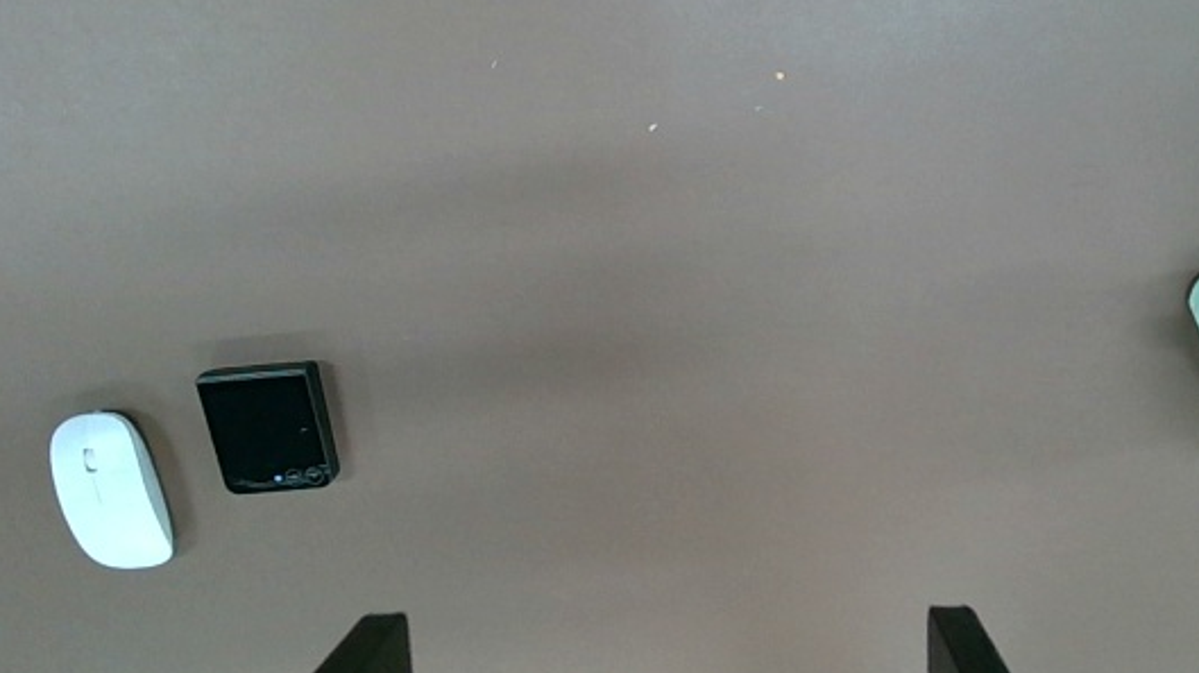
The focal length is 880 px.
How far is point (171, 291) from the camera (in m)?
0.542
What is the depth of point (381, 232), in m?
0.534
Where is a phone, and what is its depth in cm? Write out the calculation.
Position in the image: (268, 427)
Edge pixels: (211, 439), (329, 417)
Size in the image = √((329 − 211)² + (439 − 417)²) = 120 px
Actual size ≈ 7.6 cm
Distance = focal length × actual size / size in the image = 880 × 7.6 / 120 = 55.7 cm
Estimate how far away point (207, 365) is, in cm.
55.6
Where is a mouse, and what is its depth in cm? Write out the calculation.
Position in the image: (112, 488)
Edge pixels: (60, 505), (159, 480)
Size in the image = √((159 − 60)² + (505 − 480)²) = 102 px
Actual size ≈ 6.1 cm
Distance = focal length × actual size / size in the image = 880 × 6.1 / 102 = 52.6 cm
